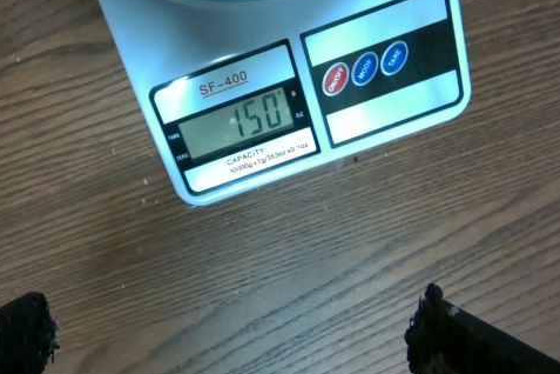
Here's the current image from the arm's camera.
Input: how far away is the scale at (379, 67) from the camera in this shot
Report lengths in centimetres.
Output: 17.7
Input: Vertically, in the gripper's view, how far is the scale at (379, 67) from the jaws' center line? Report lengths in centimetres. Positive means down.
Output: -4.1
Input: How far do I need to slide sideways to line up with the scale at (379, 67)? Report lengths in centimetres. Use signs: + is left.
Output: -6.6
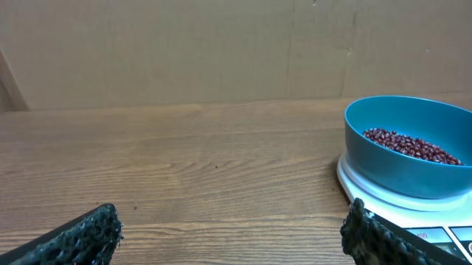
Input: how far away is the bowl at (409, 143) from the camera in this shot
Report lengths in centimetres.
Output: 32.7
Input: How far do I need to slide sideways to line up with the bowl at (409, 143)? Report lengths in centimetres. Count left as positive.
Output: -23.8
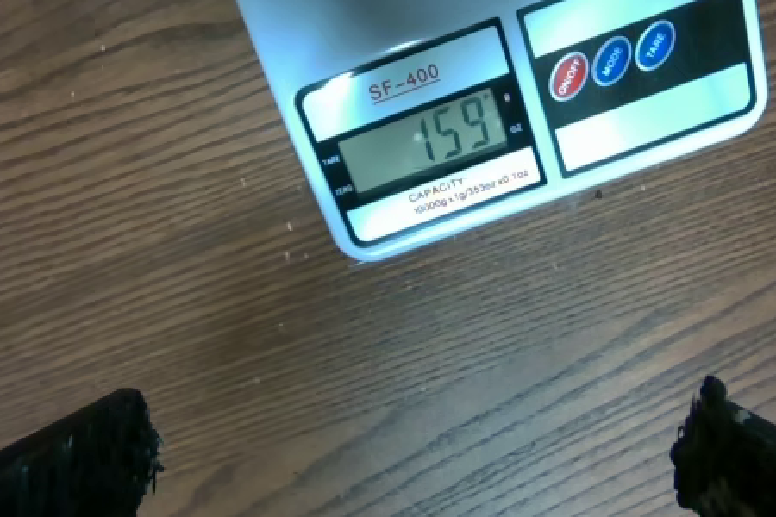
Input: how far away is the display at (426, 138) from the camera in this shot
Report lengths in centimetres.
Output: 18.1
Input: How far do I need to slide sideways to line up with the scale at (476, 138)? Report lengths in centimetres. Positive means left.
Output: -1.6
